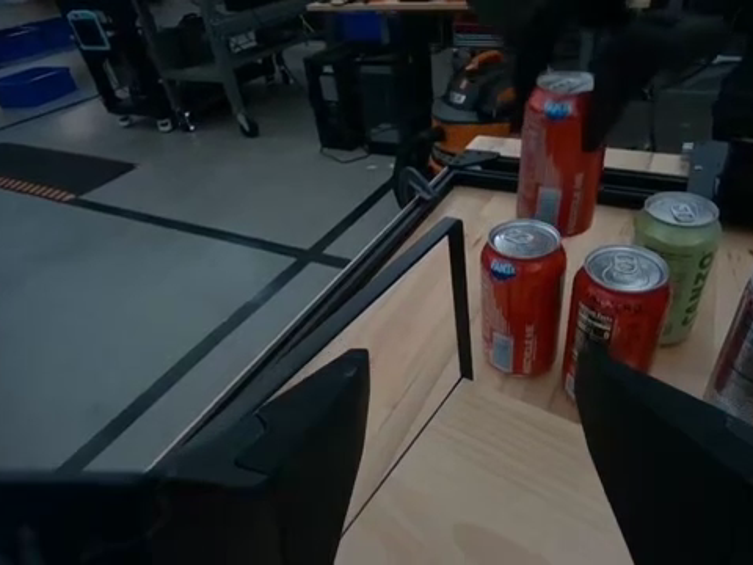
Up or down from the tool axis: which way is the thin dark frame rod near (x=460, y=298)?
down
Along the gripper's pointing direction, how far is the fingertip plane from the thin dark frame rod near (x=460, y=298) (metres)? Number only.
0.219
